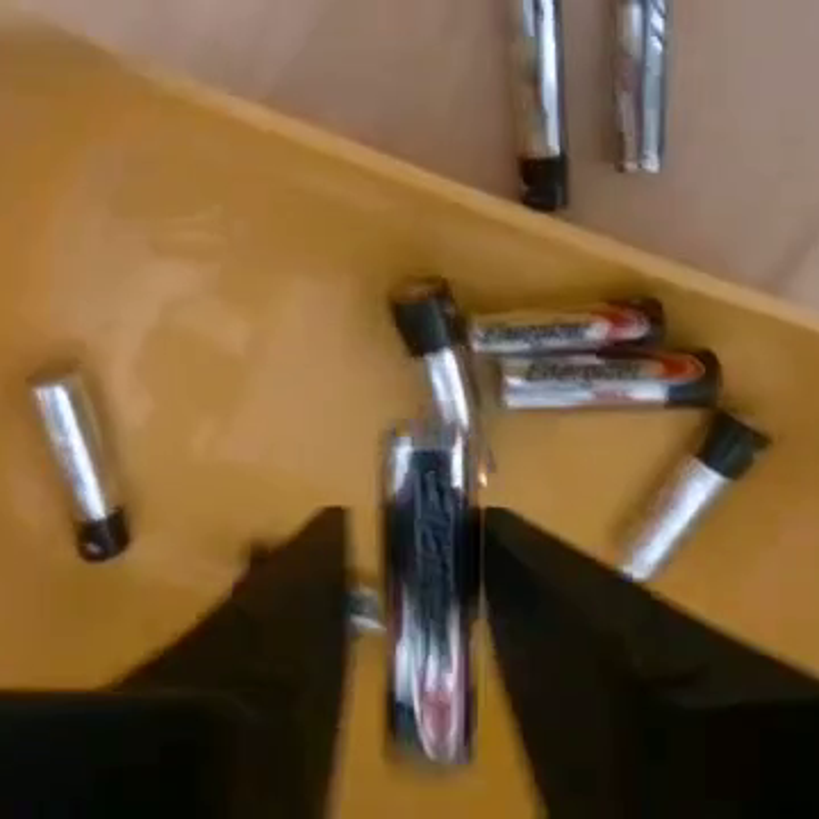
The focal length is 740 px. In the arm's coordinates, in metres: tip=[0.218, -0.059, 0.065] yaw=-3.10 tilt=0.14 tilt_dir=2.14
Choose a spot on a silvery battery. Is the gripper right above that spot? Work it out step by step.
Silvery battery: at (426, 569)
Going straight down, the gripper lands at: (415, 545)
Offset right in the image ≈ 0.000 m
Offset up in the image ≈ 0.002 m
Image right, in the arm's axes = (cos(yaw), sin(yaw)) = (cos(-3.10), sin(-3.10)) = (-0.999, -0.042)
Image up, in the arm's axes = (-sin(yaw), cos(yaw)) = (0.042, -0.999)
Move = offset right × image right + offset up × image up = 0.000 × (-0.999, -0.042) + 0.002 × (0.042, -0.999) = (0.000, -0.002) m
Goal = tip + move = (0.218, -0.059) + (0.000, -0.002) = (0.218, -0.061) m
Distance to move = √(0.000² + (-0.002)²) = 0.002 m
Lined up (within 0.02 m)? 0.002 < 0.02, so yes
